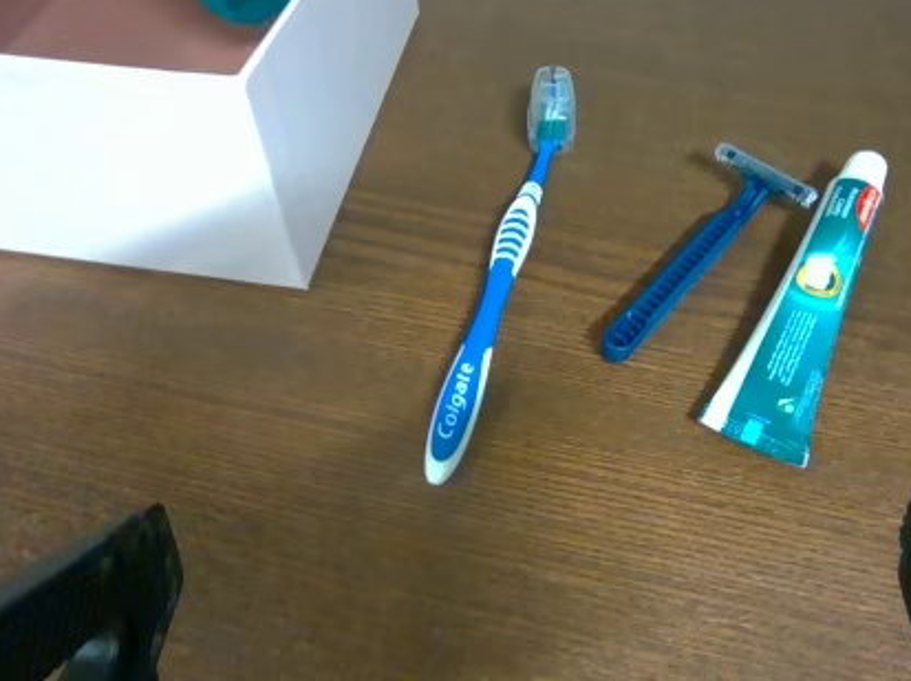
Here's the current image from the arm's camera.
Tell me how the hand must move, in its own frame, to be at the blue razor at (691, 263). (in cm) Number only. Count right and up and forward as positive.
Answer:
[6.4, -3.6, 17.9]
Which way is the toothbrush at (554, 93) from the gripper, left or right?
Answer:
right
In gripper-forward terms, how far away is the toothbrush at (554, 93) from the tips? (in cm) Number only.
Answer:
24.1
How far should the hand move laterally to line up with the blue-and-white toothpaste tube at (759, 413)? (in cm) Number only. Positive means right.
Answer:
7.6
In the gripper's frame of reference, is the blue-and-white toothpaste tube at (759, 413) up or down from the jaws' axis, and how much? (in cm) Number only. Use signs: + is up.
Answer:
-6.3
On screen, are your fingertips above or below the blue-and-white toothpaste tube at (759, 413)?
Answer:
Below
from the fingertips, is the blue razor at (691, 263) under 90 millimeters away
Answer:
No
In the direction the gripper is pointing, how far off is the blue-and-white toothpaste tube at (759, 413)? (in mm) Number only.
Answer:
121
